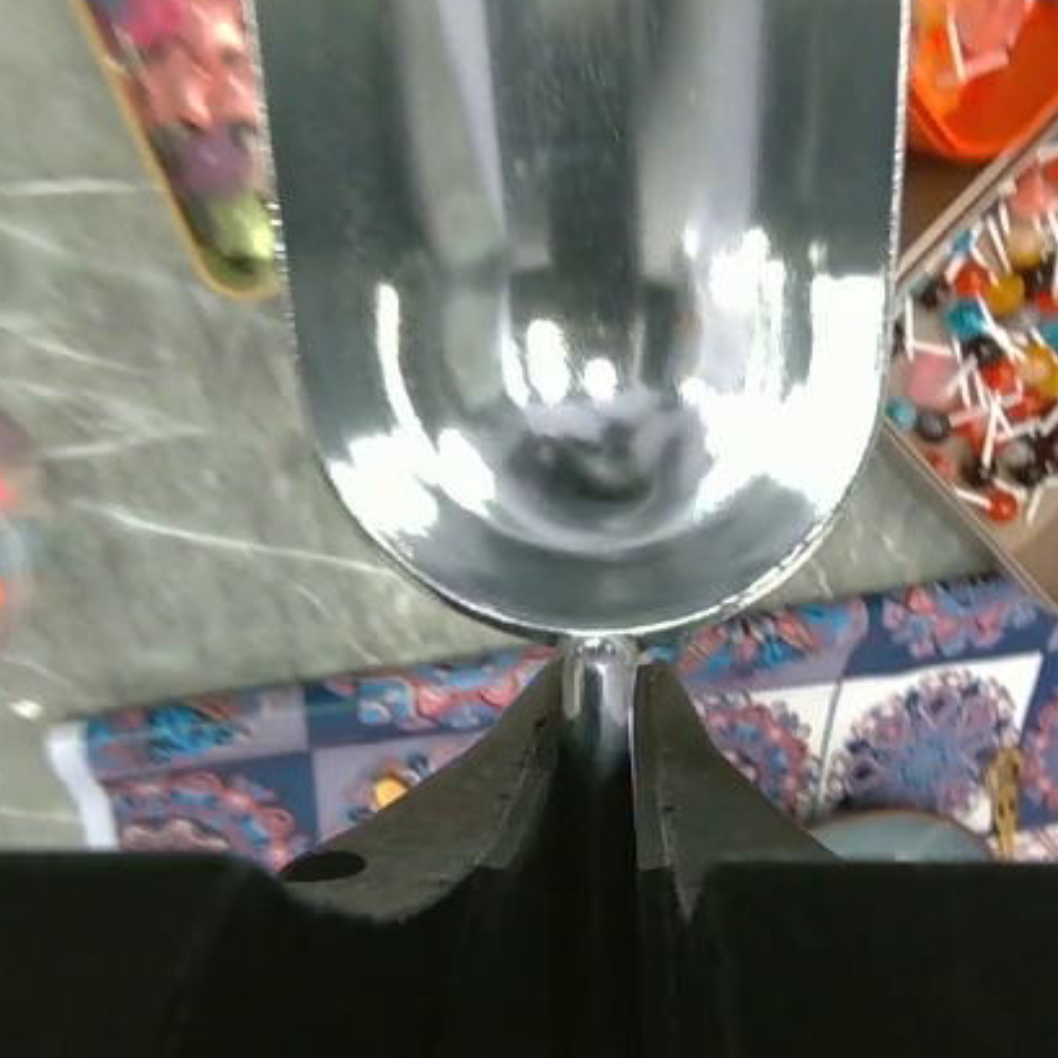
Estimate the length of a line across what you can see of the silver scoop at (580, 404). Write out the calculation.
Real size ≈ 6.0 cm
Edges: (309, 404), (880, 404)
Apparent size = 880 - 309 = 571 px
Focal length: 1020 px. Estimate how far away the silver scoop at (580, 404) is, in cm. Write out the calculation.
Distance = focal length * real size / apparent size = 1020 * 6.0 / 571 = 10.7 cm
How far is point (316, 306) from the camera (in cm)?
10.0
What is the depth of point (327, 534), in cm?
36.0
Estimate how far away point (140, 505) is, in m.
0.336
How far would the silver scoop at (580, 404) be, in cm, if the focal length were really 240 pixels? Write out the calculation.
Distance = focal length * real size / apparent size = 240 * 6.0 / 571 = 2.5 cm
